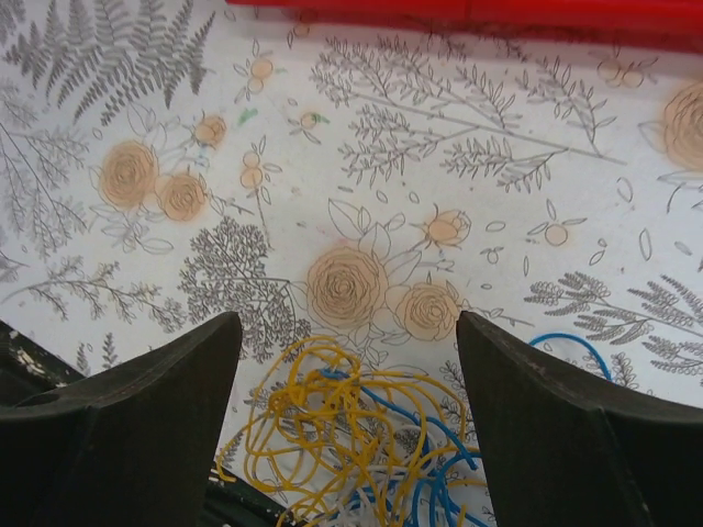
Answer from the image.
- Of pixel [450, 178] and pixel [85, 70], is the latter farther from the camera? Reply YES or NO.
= YES
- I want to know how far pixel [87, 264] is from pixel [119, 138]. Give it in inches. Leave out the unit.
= 3.0
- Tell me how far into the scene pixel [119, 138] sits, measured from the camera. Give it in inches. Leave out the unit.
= 9.9
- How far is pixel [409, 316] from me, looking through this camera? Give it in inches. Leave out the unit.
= 7.8
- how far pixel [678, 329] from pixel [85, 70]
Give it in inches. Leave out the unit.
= 13.5
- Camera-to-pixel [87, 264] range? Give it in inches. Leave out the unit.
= 9.8
